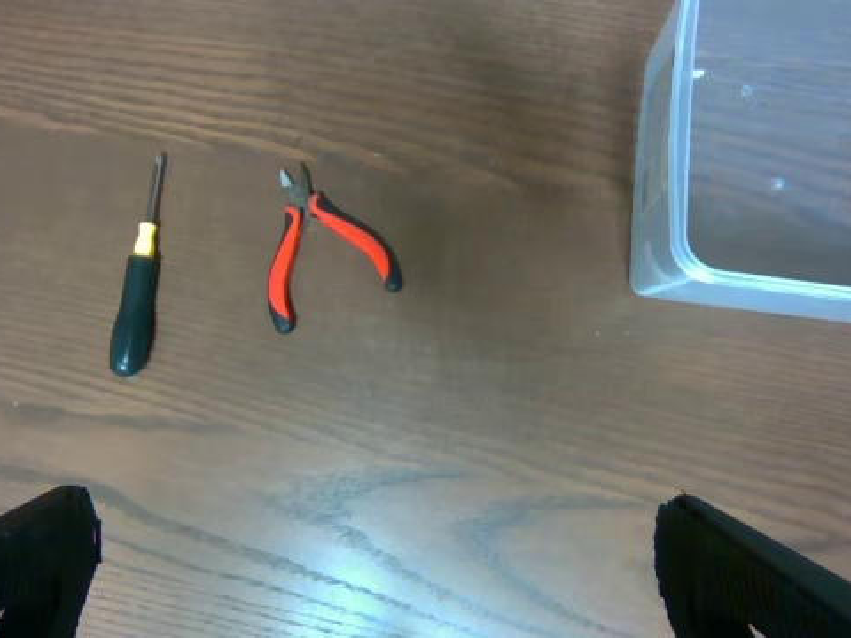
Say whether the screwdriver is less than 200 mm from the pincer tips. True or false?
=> false
